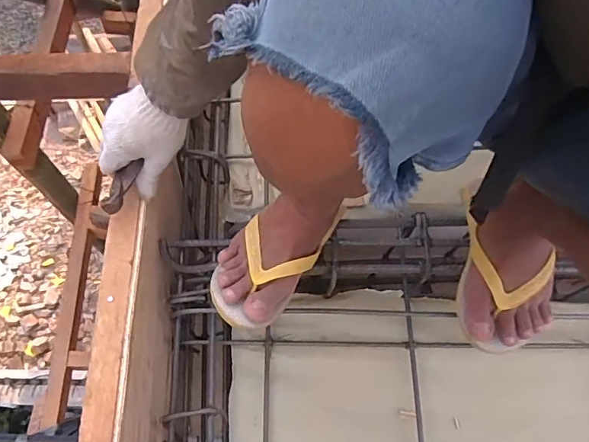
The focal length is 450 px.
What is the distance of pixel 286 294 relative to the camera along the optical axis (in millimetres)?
535

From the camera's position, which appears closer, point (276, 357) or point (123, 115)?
point (123, 115)

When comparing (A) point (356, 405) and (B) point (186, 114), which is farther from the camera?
(A) point (356, 405)

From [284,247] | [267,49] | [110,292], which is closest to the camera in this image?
[267,49]

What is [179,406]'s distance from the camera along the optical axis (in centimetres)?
60.7

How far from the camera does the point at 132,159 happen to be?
514 mm

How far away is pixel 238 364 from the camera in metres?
0.61

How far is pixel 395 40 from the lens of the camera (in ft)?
0.59

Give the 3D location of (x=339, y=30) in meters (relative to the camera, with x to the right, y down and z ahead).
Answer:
(0.016, -0.072, 0.185)

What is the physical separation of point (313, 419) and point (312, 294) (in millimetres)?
175

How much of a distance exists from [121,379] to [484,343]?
17.00 inches

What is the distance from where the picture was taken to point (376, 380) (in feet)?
2.06

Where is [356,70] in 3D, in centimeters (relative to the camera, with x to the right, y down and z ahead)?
(2.3, -5.7, 18.3)

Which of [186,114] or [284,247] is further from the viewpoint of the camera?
[284,247]

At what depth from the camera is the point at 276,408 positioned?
1.920ft

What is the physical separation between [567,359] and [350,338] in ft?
1.00

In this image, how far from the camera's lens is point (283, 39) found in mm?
195

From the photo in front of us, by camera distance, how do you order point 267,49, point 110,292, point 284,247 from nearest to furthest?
point 267,49 < point 110,292 < point 284,247

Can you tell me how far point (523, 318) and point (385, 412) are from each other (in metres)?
0.21

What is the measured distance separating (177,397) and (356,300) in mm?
293

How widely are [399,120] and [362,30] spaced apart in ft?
0.12

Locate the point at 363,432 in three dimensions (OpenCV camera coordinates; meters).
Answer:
(0.089, 0.281, 0.592)

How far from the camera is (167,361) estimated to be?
63.1 centimetres
